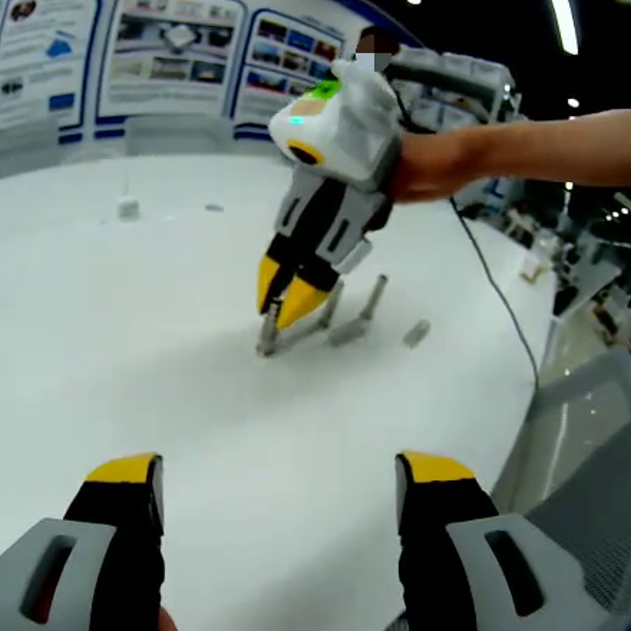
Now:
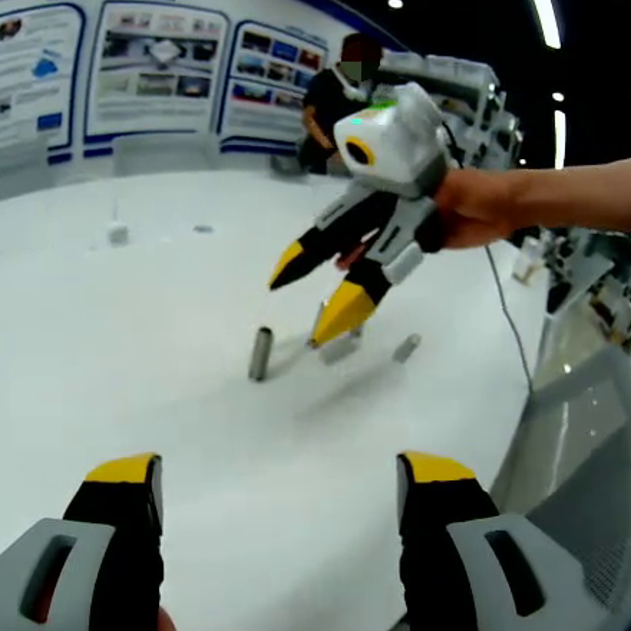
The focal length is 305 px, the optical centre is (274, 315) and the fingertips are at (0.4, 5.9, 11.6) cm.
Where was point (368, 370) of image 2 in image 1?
[376, 355]
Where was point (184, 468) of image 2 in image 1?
[184, 447]
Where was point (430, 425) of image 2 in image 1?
[437, 414]
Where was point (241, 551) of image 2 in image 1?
[238, 538]
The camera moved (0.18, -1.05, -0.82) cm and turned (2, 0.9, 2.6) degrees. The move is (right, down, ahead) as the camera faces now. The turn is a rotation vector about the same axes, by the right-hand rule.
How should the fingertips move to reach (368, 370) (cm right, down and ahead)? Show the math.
Match in image 1: (376, 355)
Lens distortion: small
Corrected for the turn = (376, 355) rotated by (-2, -0.9, -2.6) degrees = (373, 361)
Disparity in y = 361 − 370 = -9 px, too small to triangulate
Estimated depth ≈ 31.7 cm
Right of the camera ≈ 10.2 cm
Down from the camera ≈ 6.0 cm
From the fingertips = (right, down, depth) − fingertips = (10.2, 6.0, 31.7) − (0.4, 5.9, 11.6) = (9.8, 0.1, 20.1) cm
Between the fingers? no
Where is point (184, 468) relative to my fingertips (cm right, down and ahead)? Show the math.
Match in image 1: (184, 447)
Lens distortion: too large to triangulate
Estimated depth ≈ 19.8 cm
Right of the camera ≈ -6.7 cm
Down from the camera ≈ 11.3 cm
From the fingertips = (right, down, depth) − fingertips = (-6.7, 11.3, 19.8) − (0.4, 5.9, 11.6) = (-7.1, 5.4, 8.2) cm
Between the fingers? no
